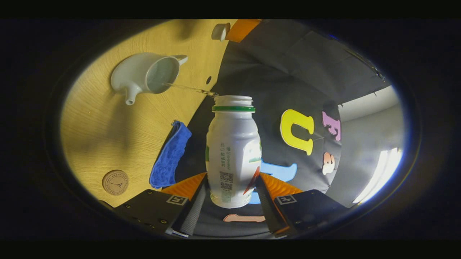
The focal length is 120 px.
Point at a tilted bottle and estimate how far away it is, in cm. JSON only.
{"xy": [233, 150], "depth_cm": 9.7}
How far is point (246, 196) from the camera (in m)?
0.125
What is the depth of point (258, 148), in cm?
10.8
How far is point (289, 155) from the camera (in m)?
0.549
